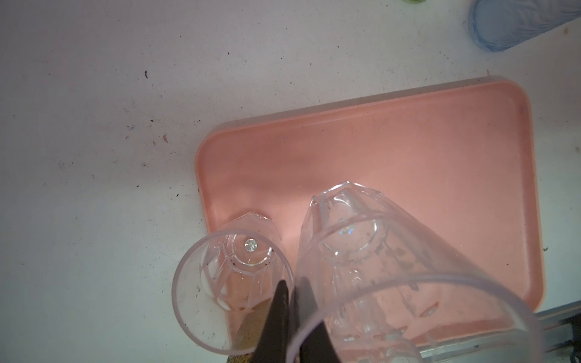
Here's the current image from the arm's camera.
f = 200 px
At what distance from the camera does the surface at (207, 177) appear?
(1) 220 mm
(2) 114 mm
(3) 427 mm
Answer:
1
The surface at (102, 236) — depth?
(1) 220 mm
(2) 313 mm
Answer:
1
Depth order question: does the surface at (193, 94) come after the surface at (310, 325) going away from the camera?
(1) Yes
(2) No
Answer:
1
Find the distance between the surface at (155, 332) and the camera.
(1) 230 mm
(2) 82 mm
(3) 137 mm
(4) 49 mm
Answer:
1
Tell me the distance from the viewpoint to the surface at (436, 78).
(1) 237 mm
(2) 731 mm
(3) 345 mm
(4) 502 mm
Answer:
1
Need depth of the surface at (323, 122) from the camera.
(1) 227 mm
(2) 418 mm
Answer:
1
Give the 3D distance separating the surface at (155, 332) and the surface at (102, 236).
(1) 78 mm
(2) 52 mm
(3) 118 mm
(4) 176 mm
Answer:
3
